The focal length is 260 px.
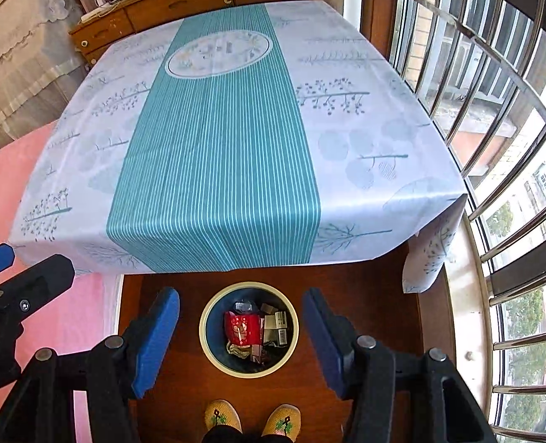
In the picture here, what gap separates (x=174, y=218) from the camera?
25.0 cm

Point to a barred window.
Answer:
(520, 167)

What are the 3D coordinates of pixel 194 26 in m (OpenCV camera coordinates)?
(-0.183, -0.504, 0.497)

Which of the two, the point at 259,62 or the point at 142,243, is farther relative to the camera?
the point at 259,62

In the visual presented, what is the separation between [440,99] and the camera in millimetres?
593

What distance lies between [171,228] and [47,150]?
1.241 ft

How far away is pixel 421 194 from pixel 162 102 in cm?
37.9

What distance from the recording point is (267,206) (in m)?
0.248

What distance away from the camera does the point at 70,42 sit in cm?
81.0

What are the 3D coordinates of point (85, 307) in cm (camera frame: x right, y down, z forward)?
(-42.8, 20.4, 45.4)

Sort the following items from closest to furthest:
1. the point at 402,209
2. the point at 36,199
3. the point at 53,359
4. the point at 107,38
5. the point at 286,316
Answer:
the point at 53,359 → the point at 402,209 → the point at 36,199 → the point at 286,316 → the point at 107,38

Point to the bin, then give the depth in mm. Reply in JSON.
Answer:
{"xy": [206, 343], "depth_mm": 594}

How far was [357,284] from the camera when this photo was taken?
0.845m

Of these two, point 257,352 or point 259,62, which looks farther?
point 257,352

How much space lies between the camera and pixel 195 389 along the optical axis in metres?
0.728

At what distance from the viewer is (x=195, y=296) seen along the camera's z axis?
34.17 inches

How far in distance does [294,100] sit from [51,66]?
1.429 m

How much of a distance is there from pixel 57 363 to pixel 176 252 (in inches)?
9.18

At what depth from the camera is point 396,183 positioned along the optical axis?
25.0cm
